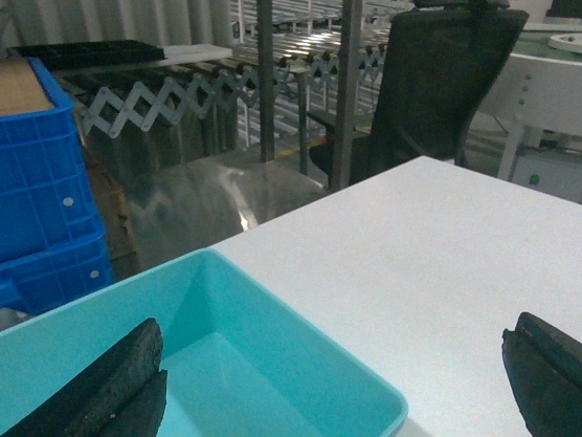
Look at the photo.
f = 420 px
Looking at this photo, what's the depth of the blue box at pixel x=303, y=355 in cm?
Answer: 32.5cm
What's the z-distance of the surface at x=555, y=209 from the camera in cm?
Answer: 70.4cm
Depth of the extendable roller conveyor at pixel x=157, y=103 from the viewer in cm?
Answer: 144.4cm
